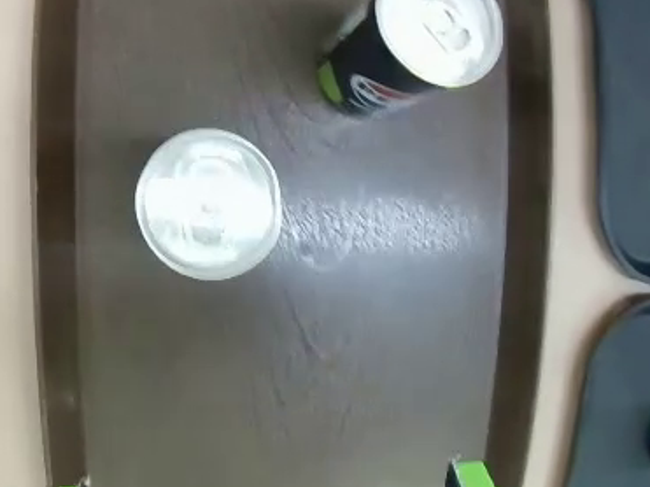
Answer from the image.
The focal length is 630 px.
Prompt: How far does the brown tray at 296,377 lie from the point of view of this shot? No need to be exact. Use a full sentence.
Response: The brown tray at 296,377 is at a depth of 0.36 m.

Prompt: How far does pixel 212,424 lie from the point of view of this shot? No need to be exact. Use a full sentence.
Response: Pixel 212,424 is at a depth of 0.35 m.

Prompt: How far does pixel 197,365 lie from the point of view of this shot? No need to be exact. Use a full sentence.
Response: Pixel 197,365 is at a depth of 0.34 m.

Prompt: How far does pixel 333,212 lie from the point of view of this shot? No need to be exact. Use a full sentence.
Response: Pixel 333,212 is at a depth of 0.35 m.

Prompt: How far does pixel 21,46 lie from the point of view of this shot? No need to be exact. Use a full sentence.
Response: Pixel 21,46 is at a depth of 0.31 m.

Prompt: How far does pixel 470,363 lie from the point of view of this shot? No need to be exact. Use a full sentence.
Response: Pixel 470,363 is at a depth of 0.38 m.

